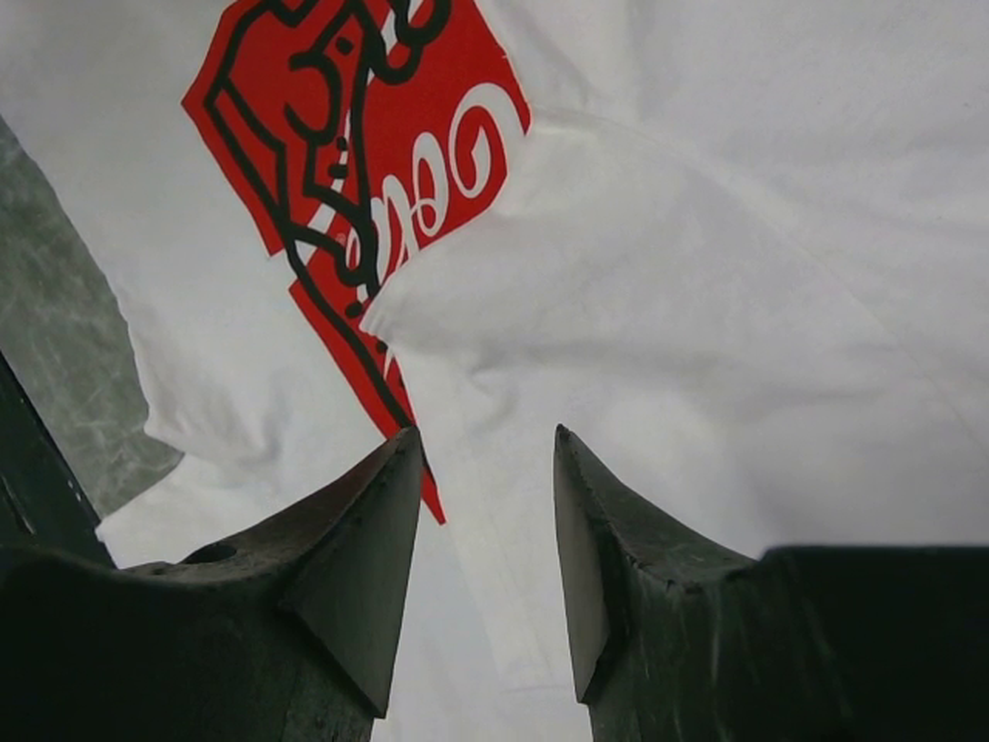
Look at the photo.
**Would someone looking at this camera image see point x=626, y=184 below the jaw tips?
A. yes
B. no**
B

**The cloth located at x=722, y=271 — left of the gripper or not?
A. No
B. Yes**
A

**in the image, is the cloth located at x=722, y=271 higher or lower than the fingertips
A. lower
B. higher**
B

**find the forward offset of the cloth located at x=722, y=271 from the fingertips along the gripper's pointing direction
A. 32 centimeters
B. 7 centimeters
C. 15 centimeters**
B

